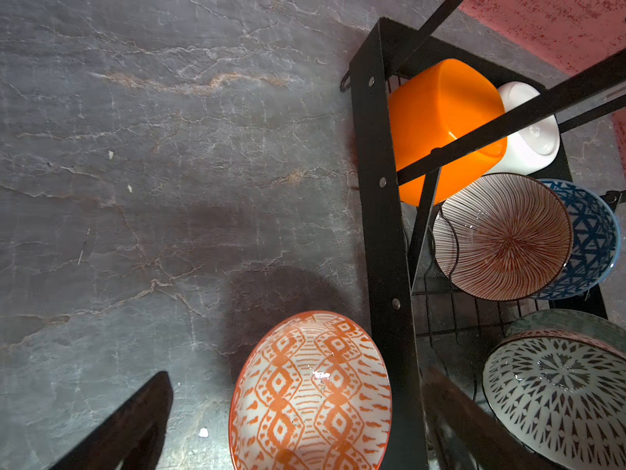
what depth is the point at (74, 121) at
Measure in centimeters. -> 19.0 centimeters
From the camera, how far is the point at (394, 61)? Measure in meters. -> 0.235 meters
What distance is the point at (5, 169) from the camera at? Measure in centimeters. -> 16.8 centimeters
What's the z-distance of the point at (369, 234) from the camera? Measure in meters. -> 0.244 meters
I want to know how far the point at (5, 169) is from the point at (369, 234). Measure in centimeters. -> 27.7 centimeters
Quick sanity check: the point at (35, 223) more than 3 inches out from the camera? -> yes
